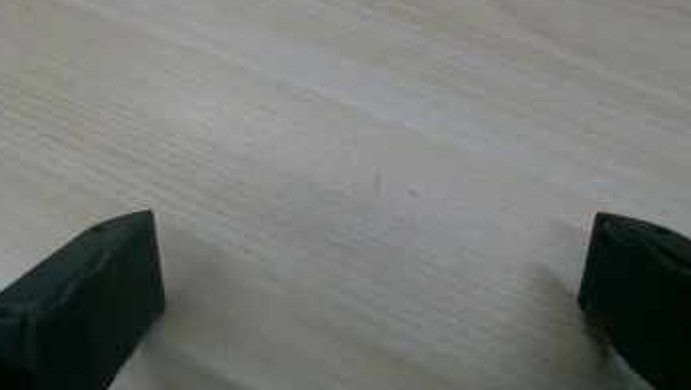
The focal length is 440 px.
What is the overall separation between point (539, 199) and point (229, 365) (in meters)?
0.085

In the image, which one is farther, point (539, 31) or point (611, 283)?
point (539, 31)

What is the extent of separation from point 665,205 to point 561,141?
0.029 m

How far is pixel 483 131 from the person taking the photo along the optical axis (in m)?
0.121

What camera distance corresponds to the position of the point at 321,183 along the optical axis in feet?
0.368

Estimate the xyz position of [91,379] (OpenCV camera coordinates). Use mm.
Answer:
(-37, 27, 62)

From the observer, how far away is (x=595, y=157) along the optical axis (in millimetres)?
118

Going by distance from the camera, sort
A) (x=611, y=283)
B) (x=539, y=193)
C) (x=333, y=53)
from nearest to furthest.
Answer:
(x=611, y=283)
(x=539, y=193)
(x=333, y=53)

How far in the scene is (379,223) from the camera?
108 millimetres

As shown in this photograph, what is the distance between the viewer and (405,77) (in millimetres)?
129

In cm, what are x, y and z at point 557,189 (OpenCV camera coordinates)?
(5.5, -0.2, 11.4)

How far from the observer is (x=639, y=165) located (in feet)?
0.386

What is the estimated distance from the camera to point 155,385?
0.089 m

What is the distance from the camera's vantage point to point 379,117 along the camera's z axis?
0.122 meters

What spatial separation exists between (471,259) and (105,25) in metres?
0.131

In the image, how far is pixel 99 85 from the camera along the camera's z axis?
0.410ft

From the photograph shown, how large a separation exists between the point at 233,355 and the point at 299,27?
99 mm

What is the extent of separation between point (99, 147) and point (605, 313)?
0.125 metres

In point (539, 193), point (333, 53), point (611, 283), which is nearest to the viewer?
point (611, 283)

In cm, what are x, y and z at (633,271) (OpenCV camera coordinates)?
(4.8, 1.3, 7.4)

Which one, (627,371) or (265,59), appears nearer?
(627,371)

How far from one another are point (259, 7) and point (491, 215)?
9.8 cm

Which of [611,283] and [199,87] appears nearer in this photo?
[611,283]
